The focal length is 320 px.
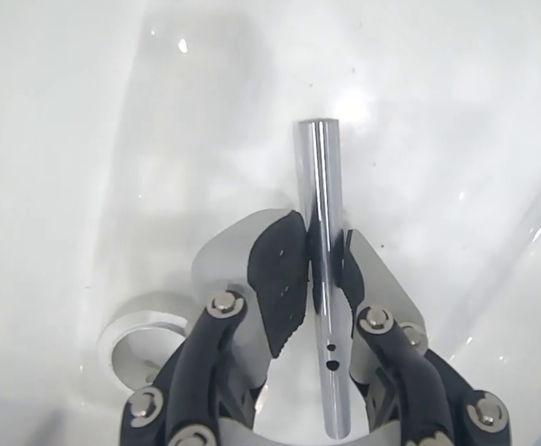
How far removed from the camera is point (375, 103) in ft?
0.39

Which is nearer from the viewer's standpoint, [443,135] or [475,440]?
[475,440]

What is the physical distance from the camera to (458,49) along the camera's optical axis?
110 millimetres

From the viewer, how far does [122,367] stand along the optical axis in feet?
0.48

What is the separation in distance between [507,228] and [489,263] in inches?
0.69

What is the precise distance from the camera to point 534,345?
0.495 feet

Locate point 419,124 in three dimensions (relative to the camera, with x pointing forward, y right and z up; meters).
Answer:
(0.119, 0.056, 0.037)

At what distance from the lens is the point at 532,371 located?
157 mm

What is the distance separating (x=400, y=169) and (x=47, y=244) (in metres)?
0.14

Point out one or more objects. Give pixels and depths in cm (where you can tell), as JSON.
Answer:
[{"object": "metal ring", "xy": [138, 348]}, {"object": "chrome rod", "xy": [317, 169], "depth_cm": 11.9}, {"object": "clear tray", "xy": [205, 119]}]

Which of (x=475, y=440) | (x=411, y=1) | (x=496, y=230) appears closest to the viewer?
(x=475, y=440)

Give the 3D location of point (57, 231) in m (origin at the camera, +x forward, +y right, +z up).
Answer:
(0.127, -0.083, -0.003)

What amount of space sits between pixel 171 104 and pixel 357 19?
71 millimetres

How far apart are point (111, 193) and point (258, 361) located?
8.3cm

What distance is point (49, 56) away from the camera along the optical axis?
0.350 ft

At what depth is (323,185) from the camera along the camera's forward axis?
12.0 cm

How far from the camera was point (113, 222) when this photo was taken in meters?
0.13

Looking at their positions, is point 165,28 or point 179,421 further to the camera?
point 165,28
